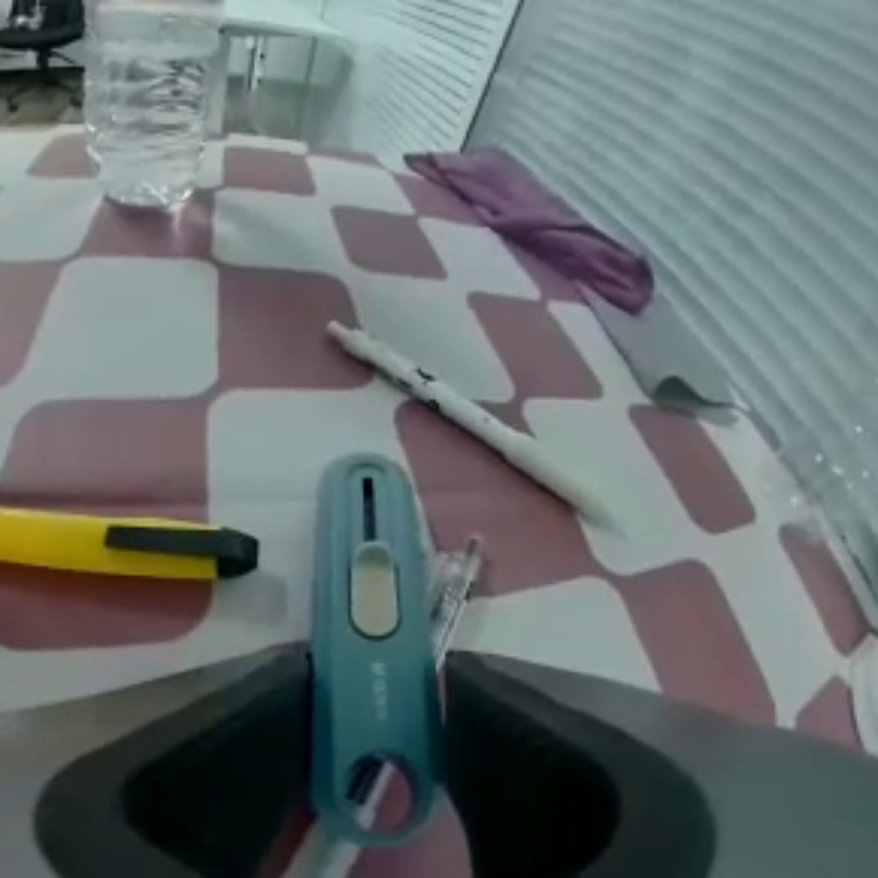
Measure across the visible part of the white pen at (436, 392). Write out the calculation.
Physical size: about 14.3 cm
Endpoints: (334, 322), (613, 515)
Size in pixels = sqrt((613 - 334)^2 + (515 - 322)^2) = 339 px
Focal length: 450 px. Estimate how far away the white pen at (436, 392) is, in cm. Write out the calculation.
Distance from the camera = focal length * physical size / size in pixels = 450 * 14.3 / 339 = 19.0 cm
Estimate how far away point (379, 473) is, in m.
0.137
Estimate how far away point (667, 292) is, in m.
0.376
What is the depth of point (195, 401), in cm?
15.7
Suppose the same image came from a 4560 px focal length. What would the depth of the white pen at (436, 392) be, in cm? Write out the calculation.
Distance from the camera = focal length * physical size / size in pixels = 4560 * 14.3 / 339 = 192.4 cm
